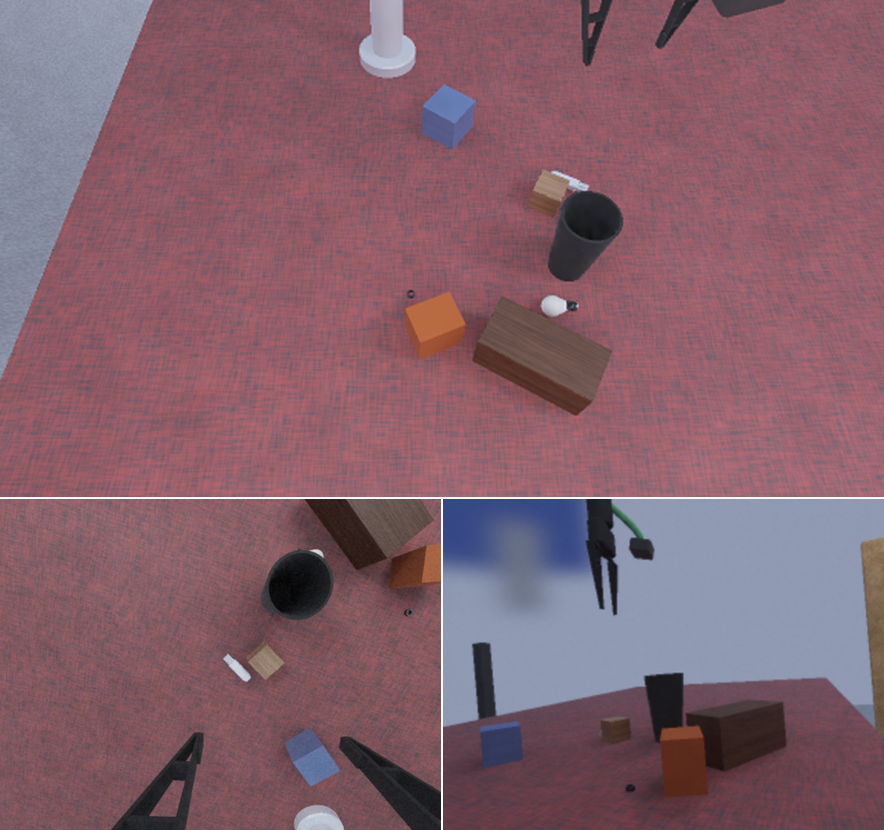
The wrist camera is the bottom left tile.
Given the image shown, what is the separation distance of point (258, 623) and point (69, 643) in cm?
33.0

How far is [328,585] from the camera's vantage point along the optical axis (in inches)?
8.82

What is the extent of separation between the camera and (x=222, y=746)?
395 mm

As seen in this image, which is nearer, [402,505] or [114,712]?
[402,505]

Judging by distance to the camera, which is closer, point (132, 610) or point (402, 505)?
point (402, 505)

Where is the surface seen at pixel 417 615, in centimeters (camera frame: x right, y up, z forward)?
(31.0, 7.7, 32.8)

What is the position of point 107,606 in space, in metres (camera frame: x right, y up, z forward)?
(-0.188, 0.097, 0.349)

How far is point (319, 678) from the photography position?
35.8 cm

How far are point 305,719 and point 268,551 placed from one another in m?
0.291

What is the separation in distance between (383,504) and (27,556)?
20.11 inches

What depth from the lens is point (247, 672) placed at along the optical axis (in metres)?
0.351

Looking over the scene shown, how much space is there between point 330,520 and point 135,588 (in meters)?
0.304

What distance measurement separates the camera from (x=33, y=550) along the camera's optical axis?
0.336m

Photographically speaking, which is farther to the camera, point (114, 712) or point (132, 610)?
point (114, 712)

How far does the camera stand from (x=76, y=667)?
0.375 meters

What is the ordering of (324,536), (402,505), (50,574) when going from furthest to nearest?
(50,574), (324,536), (402,505)

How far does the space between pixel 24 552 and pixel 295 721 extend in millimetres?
534

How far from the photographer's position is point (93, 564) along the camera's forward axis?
0.336m

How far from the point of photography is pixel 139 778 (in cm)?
42.0

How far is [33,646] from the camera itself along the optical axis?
37.0cm

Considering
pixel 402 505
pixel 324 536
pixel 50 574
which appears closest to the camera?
pixel 402 505

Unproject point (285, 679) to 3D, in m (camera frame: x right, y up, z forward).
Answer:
(0.114, -0.027, 0.361)

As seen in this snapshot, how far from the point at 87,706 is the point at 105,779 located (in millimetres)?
160
